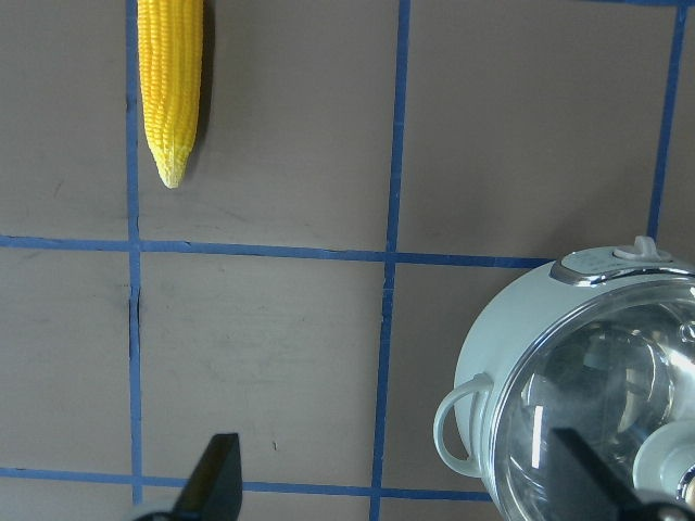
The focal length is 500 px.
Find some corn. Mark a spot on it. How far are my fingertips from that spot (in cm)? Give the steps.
Where the fingertips would meet: at (389, 442), depth ≈ 16.0 cm
Corn: at (169, 24), depth ≈ 40.2 cm
Forward = object depth − fingertip depth = 40.2 − 16.0 = 24.2 cm
Right of the fingertips ≈ -15.8 cm
Down from the fingertips ≈ -24.7 cm
Distance = √(forward² + right² + down²) = √(24.2² + (-15.8)² + (-24.7)²) = 38.0 cm
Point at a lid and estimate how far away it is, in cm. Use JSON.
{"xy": [609, 373], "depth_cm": 42.6}
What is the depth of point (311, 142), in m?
0.454
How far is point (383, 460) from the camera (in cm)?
49.5
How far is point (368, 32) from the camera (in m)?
0.440
